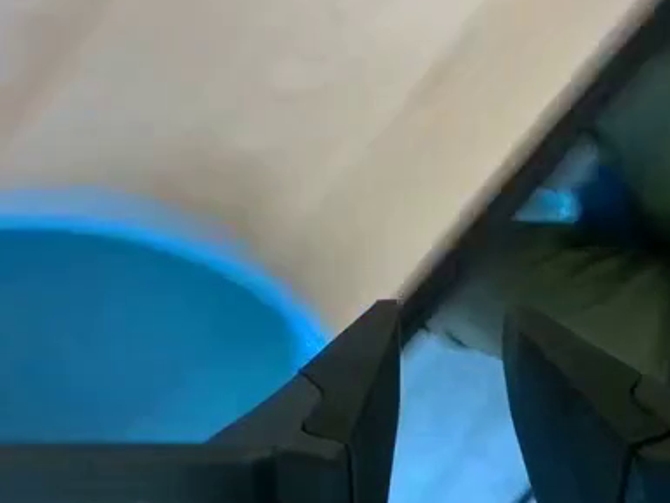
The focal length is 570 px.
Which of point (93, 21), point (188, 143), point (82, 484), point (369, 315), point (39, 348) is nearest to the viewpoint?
point (82, 484)

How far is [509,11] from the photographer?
0.688 feet

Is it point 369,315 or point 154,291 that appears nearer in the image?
point 369,315

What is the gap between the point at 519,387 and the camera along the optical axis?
0.297ft

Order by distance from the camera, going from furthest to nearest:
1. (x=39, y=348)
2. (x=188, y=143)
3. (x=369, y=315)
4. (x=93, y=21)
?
(x=39, y=348)
(x=188, y=143)
(x=93, y=21)
(x=369, y=315)

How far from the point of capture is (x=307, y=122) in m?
0.215

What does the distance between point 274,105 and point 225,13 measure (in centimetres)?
3.5

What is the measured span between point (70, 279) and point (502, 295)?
1.482 feet

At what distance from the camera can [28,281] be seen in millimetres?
218

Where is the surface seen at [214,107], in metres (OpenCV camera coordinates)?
(-0.042, -0.051, 0.204)

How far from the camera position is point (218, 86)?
20.1cm

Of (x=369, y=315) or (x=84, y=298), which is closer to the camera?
(x=369, y=315)

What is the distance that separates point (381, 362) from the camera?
0.078 m

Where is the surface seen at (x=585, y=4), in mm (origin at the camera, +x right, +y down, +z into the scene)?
(101, -100, 214)

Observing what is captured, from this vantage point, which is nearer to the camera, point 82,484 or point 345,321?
point 82,484

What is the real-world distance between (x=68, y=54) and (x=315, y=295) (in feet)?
0.410

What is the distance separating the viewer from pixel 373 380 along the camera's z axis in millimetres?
72

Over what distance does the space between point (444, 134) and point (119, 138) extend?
0.123 m

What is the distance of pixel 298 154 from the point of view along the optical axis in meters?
0.221

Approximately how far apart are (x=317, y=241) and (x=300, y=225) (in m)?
0.011

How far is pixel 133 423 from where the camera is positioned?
0.250m

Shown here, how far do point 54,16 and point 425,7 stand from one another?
0.121 m

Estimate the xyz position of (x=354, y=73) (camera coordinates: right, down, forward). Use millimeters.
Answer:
(8, -66, 209)
